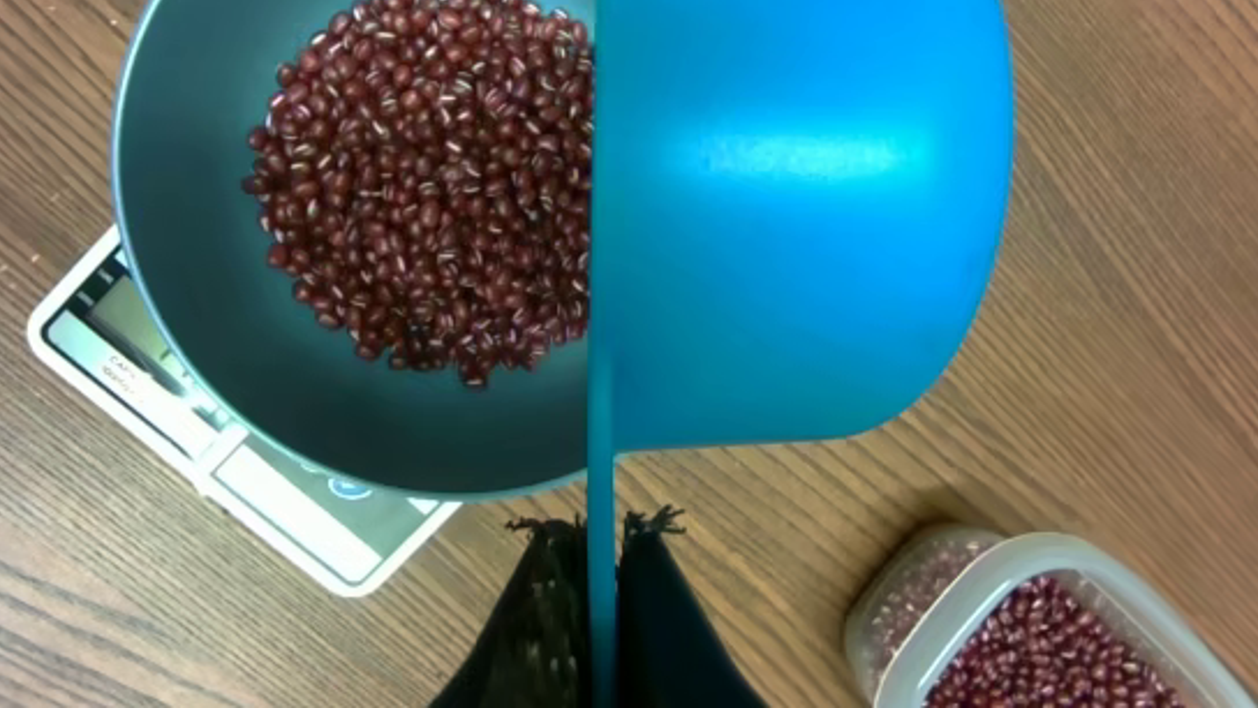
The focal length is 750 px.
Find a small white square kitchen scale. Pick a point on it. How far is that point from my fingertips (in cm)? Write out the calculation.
Where the fingertips would meet: pixel (616, 563), depth ≈ 9.5 cm
Small white square kitchen scale: pixel (343, 531), depth ≈ 27.1 cm
Forward = object depth - fingertip depth = 27.1 - 9.5 = 17.6 cm
Right of the fingertips ≈ -10.0 cm
Down from the fingertips ≈ 5.3 cm
Distance = √(forward² + right² + down²) = √(17.6² + (-10.0)² + 5.3²) = 20.9 cm
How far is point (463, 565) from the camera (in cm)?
29.7
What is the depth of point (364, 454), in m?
0.199
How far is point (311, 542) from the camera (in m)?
0.270
